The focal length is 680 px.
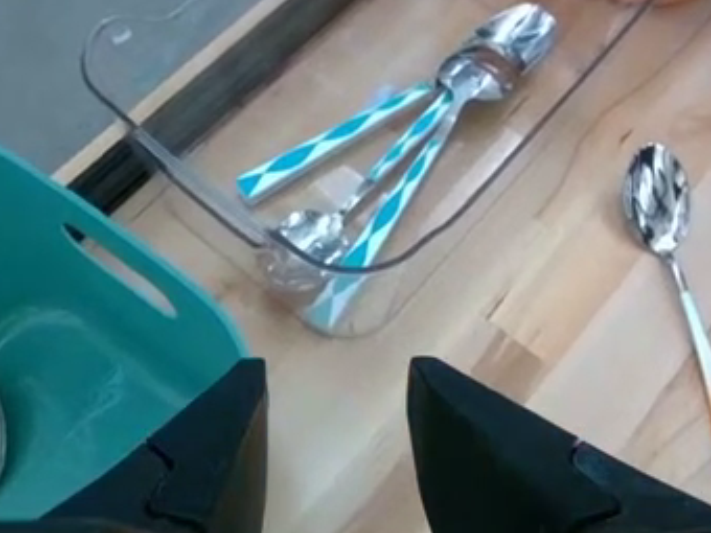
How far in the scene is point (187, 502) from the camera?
0.06 m

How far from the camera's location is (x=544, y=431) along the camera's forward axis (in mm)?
82

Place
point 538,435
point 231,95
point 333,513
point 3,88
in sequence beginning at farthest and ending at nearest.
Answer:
point 3,88, point 231,95, point 333,513, point 538,435

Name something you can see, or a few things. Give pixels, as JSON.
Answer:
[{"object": "teal bin", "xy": [103, 316]}]

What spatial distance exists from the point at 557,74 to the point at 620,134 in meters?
0.05

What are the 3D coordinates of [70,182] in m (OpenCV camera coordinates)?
(-0.152, -0.044, 0.344)

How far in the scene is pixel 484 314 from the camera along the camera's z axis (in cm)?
34.3

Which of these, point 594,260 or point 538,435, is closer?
point 538,435

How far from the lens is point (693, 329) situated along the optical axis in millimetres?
342

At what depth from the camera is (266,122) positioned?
38.4 centimetres

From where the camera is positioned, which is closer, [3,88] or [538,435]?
[538,435]

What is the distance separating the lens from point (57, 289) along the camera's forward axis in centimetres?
31.2

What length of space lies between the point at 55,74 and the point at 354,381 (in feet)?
4.49

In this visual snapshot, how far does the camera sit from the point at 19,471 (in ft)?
0.97

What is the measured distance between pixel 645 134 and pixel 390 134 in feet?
0.46

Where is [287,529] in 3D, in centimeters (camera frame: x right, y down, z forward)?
(-3.1, 11.6, 29.5)

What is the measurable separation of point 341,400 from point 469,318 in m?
0.08

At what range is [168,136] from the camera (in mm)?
370
